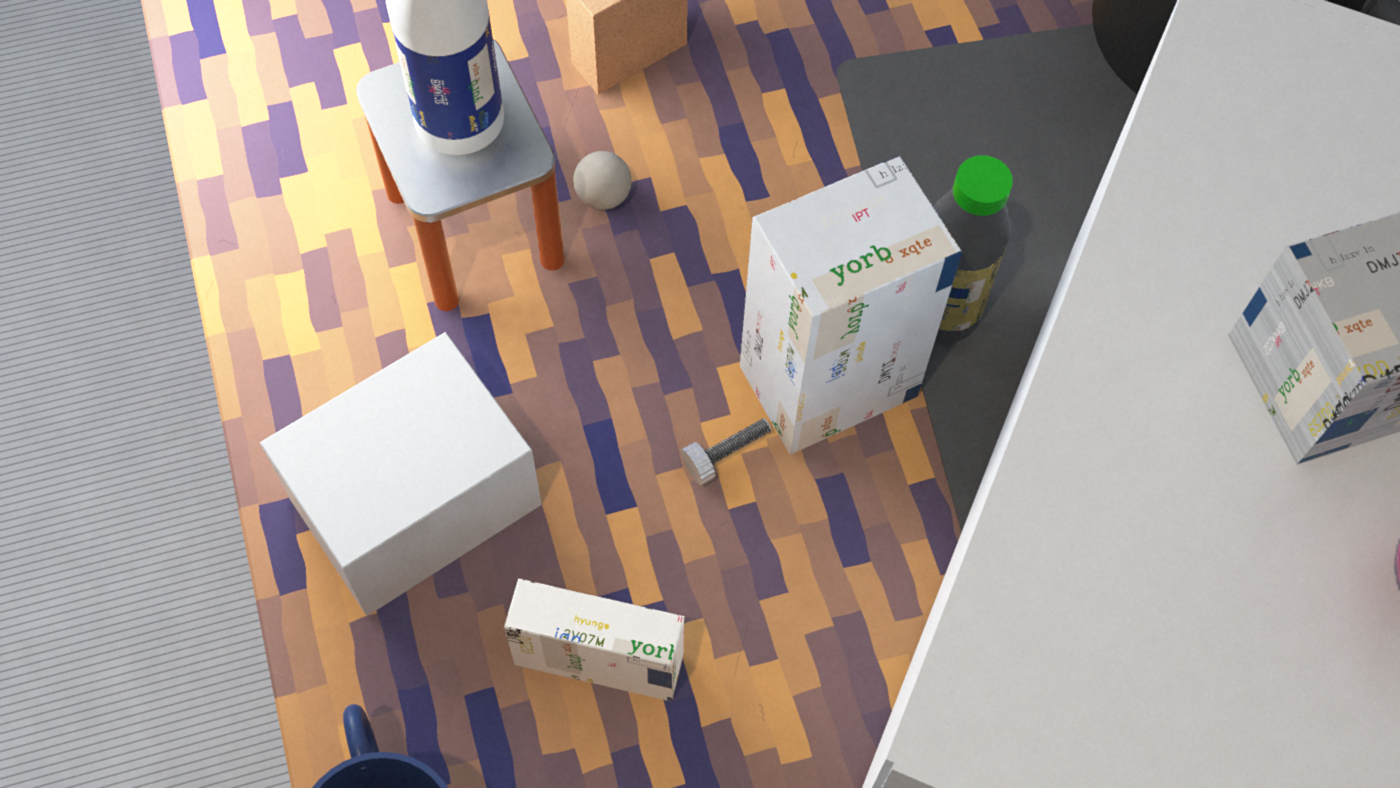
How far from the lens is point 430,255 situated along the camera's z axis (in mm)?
967

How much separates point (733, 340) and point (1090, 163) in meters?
0.264

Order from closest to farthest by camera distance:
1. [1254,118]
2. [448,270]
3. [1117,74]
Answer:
[1254,118] → [448,270] → [1117,74]

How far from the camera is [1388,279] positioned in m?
0.648

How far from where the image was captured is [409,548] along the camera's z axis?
904 millimetres

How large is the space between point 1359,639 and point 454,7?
1.678 ft

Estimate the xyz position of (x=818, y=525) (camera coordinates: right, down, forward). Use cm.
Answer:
(6.8, 7.6, 97.1)

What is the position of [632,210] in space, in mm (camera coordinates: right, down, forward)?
(-43, -116, 1061)

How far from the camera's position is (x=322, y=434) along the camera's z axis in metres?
0.904

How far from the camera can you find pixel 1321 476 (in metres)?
0.694

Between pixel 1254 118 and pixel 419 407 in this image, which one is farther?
pixel 419 407

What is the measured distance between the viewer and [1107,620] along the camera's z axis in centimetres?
66.6

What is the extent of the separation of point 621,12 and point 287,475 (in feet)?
1.177

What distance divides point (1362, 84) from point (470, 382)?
0.474m

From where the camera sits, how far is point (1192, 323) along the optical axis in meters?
0.724

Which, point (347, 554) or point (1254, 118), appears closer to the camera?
point (1254, 118)

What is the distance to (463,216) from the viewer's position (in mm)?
1057
